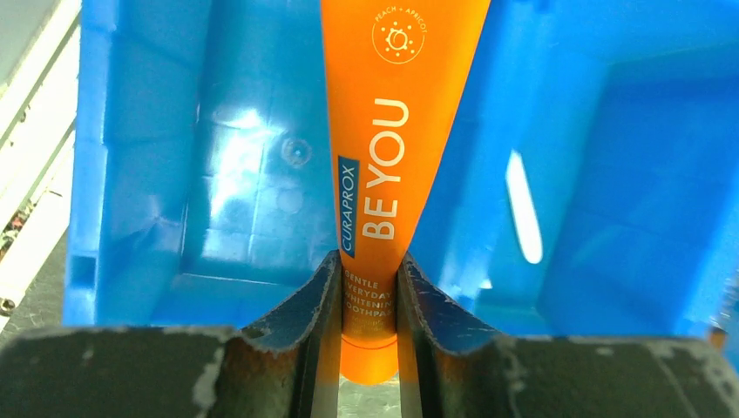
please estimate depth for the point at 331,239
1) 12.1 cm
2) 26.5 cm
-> 2
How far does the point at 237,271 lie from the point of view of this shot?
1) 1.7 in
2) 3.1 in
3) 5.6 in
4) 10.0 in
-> 4
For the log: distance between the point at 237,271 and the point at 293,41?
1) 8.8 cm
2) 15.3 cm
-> 2
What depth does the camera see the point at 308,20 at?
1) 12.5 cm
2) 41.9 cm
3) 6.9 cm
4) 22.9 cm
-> 4
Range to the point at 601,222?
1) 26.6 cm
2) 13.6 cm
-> 1
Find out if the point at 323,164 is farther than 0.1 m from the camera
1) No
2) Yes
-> 2
